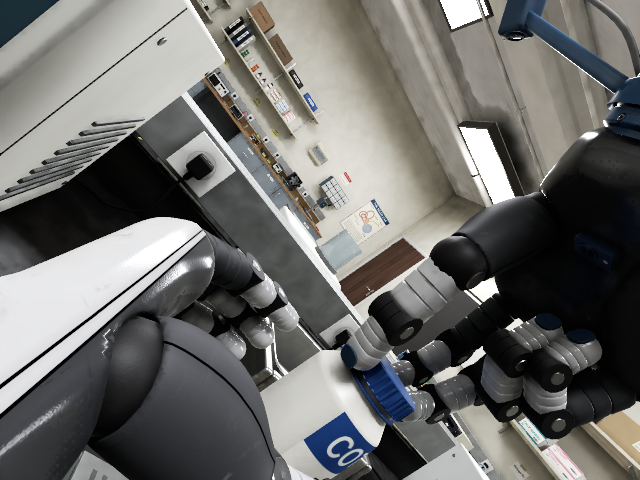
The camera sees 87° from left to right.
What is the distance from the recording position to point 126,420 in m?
0.086

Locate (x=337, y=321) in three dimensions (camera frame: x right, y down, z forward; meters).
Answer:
(0.040, 0.186, 0.772)

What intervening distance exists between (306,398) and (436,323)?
426.8 centimetres

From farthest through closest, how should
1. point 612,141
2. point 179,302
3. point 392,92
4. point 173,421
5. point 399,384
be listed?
1. point 392,92
2. point 399,384
3. point 612,141
4. point 179,302
5. point 173,421

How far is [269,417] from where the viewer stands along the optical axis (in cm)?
21.9

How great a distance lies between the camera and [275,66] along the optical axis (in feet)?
15.991

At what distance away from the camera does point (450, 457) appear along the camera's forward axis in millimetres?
782

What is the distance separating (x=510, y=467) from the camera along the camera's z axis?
2.634 meters

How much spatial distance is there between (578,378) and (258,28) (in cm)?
517.2

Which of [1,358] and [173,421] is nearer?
[1,358]

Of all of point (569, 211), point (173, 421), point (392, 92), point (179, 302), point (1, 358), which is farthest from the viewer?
point (392, 92)

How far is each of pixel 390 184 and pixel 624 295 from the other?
5840 millimetres

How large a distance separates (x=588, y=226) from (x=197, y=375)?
200mm

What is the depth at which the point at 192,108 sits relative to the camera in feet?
1.859

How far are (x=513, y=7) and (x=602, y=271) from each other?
6.76 inches

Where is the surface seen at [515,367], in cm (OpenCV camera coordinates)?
(11.0, 7.2, 19.0)

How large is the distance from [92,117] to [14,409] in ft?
0.926

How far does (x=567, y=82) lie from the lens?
2.300 metres

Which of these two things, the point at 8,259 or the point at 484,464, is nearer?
the point at 8,259

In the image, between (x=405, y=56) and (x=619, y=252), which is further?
(x=405, y=56)

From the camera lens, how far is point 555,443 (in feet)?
7.765

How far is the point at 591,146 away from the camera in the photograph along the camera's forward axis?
6.60 inches

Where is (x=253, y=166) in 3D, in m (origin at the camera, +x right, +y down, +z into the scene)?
(-0.924, -1.022, 4.712)
